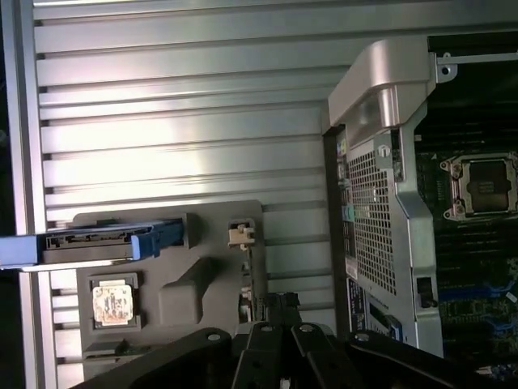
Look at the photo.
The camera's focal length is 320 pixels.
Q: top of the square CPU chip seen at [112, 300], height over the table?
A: 2.3 cm
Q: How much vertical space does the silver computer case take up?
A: 16.7 cm
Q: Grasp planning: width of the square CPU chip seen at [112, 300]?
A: 4.4 cm
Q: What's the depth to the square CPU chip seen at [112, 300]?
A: 34.9 cm
